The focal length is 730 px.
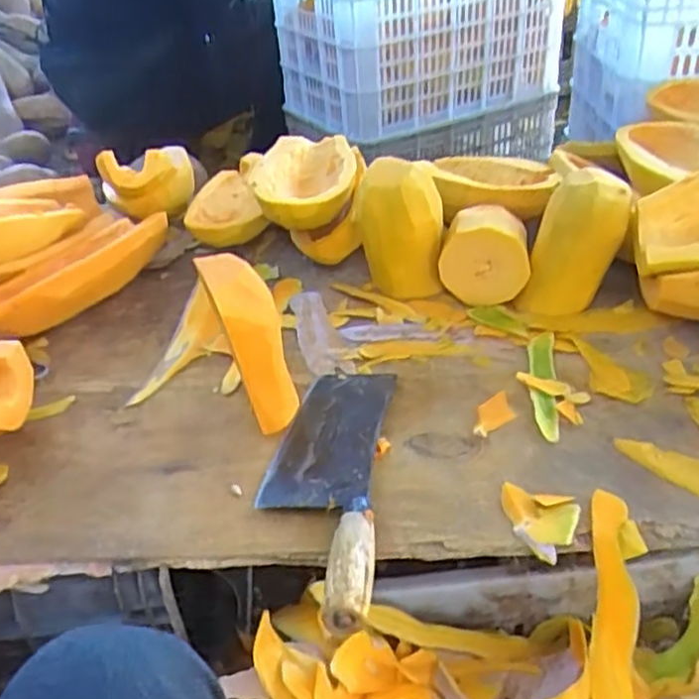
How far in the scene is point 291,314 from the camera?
0.725 metres

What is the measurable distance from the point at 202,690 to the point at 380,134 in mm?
997

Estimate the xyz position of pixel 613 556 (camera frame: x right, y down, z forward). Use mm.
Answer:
(174, 137, 479)

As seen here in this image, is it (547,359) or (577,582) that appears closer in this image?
(577,582)

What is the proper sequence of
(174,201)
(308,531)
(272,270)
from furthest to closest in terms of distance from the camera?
(174,201) → (272,270) → (308,531)

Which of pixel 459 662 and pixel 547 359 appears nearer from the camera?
pixel 459 662

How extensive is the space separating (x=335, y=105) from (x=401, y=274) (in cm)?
54.2

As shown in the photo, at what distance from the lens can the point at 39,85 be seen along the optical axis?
2.141m

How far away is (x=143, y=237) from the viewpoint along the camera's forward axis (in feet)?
2.446

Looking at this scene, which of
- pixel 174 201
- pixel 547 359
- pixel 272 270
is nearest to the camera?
pixel 547 359

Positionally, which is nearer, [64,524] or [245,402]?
[64,524]

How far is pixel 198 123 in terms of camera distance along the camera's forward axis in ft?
5.175

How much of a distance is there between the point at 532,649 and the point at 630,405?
0.689ft

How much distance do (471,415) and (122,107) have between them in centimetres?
122.4

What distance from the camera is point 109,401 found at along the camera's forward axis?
65.0cm

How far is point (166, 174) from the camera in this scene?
85.6 centimetres

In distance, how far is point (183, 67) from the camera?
1.362 meters

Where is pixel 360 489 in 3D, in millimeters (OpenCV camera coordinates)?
(8, 100, 518)

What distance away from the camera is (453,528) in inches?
19.60

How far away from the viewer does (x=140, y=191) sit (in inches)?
33.34

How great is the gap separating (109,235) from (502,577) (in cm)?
52.5

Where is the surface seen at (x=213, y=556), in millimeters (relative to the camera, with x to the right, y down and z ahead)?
(-95, 144, 506)

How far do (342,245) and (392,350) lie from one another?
6.17 inches
